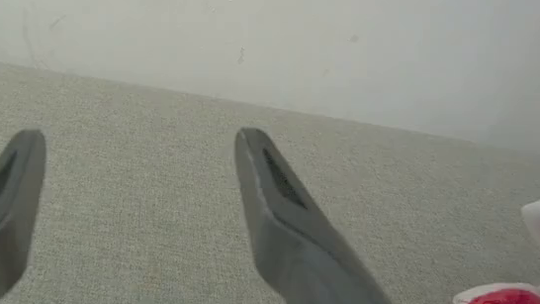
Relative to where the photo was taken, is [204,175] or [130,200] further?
[204,175]

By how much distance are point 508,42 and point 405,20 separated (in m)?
0.13

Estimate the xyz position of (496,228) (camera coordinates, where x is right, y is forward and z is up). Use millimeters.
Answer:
(159, 393, -53)

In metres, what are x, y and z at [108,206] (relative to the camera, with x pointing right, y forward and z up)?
(-0.097, 0.286, -0.034)

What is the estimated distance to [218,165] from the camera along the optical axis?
1.178 ft

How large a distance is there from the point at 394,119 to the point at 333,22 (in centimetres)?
16.4

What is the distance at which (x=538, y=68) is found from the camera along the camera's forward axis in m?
0.67

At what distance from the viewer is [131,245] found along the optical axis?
10.52 inches

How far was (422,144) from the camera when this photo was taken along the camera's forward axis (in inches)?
19.42

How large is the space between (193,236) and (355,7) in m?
0.40

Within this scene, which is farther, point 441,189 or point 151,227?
point 441,189

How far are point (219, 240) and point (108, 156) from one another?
3.96 inches

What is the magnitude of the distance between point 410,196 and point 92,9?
399mm

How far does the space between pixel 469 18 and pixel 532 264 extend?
345mm

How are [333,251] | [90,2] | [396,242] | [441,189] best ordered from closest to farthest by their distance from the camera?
[333,251]
[396,242]
[441,189]
[90,2]

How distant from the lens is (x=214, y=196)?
0.33 m

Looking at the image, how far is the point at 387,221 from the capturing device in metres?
0.36

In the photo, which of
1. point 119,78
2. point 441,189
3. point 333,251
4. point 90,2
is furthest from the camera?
point 119,78

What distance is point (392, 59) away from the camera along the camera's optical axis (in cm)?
63.3

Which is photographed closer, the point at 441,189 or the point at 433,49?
the point at 441,189

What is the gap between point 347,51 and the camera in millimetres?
619

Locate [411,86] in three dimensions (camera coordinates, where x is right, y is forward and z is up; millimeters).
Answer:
(175, 659, 84)

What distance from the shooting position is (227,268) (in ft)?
0.91
